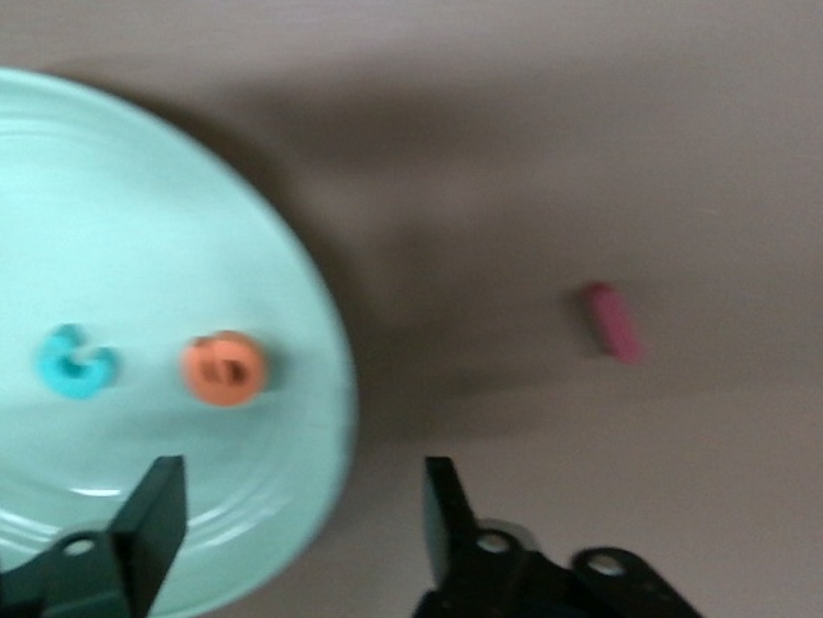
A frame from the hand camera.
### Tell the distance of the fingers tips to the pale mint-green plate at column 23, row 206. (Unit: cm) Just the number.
11.9

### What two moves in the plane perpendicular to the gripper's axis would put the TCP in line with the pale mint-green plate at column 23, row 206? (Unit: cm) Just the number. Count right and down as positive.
[-8.7, -7.7]

